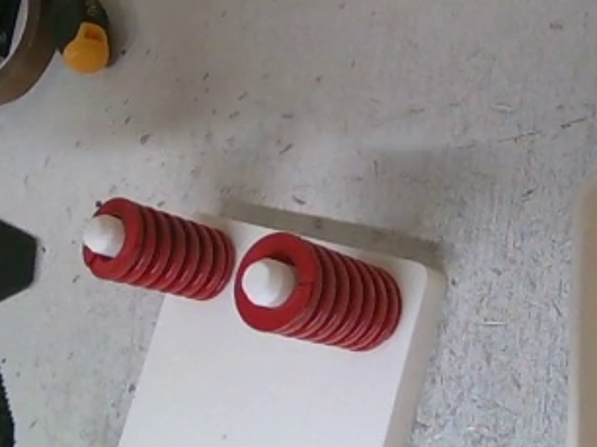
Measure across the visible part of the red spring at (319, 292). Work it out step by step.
Actual size ~ 2.8 cm
Opposite edges: (309, 341), (328, 251)
Size in the image = sqrt((328 - 309)**2 + (341 - 251)**2) = 92 px
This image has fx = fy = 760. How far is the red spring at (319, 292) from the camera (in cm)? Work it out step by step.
Depth = focal length * actual size / size in the image = 760 * 2.8 / 92 = 23.1 cm
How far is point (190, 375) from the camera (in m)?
0.30
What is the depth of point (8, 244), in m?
0.23
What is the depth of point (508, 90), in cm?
27.6
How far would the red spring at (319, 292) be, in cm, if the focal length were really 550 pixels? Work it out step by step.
Depth = focal length * actual size / size in the image = 550 * 2.8 / 92 = 16.7 cm
